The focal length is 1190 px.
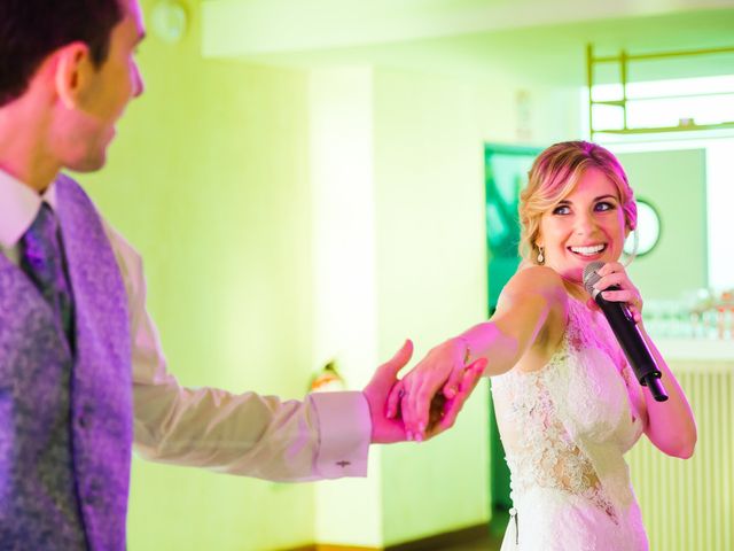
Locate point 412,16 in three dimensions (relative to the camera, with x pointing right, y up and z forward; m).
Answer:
(0.21, 1.19, 5.46)

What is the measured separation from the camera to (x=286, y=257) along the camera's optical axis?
6344 mm

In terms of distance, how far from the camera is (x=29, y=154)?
1371 millimetres

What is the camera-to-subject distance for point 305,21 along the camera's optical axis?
5.71 metres

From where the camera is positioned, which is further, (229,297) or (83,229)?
(229,297)

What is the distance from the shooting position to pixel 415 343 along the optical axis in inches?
259

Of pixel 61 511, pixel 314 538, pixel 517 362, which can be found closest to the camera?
pixel 61 511

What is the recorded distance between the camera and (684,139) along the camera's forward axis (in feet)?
18.7

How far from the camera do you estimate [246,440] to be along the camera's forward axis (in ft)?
5.83

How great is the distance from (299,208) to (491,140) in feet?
4.95

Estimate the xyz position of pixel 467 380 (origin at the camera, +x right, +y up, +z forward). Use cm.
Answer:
(16, -16, 186)

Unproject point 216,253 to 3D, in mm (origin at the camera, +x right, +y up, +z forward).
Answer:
(-744, 110, 5871)

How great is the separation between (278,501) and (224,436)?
4612mm

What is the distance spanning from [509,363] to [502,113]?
543 centimetres

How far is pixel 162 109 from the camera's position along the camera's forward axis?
5.52 meters

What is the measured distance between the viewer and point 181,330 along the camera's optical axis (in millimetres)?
5637

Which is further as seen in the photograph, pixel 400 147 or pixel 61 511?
pixel 400 147

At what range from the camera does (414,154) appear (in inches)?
260

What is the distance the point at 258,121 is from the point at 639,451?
2.52 metres

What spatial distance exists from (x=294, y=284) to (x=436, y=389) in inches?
179

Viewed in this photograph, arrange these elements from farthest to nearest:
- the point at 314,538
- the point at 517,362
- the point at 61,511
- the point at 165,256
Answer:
the point at 314,538 → the point at 165,256 → the point at 517,362 → the point at 61,511

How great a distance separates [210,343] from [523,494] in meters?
3.44

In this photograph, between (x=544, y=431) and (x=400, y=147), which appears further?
(x=400, y=147)
